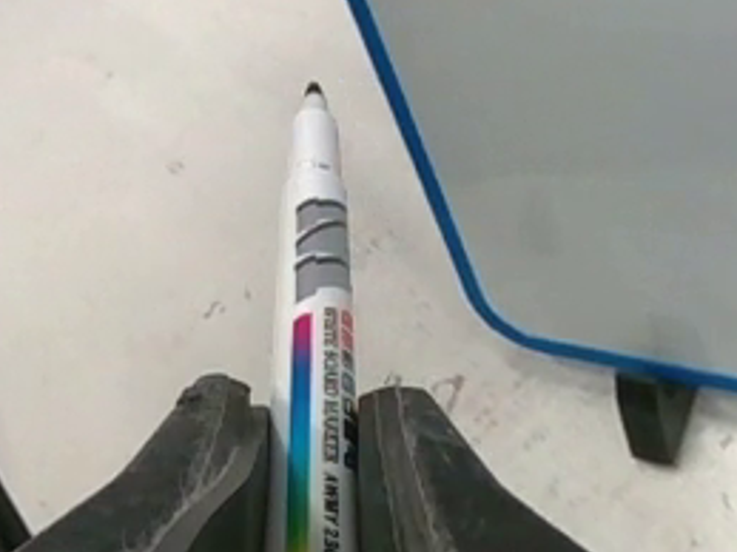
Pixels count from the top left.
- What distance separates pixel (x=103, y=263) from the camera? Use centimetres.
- The camera is 52.4 centimetres from pixel (x=103, y=263).
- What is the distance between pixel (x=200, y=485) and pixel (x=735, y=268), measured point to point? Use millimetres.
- roughly 232 millimetres
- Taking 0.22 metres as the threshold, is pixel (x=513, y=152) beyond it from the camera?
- Yes.
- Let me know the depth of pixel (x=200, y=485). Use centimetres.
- 10.5 centimetres from the camera.
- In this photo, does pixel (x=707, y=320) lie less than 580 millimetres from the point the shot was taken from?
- Yes.
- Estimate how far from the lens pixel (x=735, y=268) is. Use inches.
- I'd say 12.2 inches.
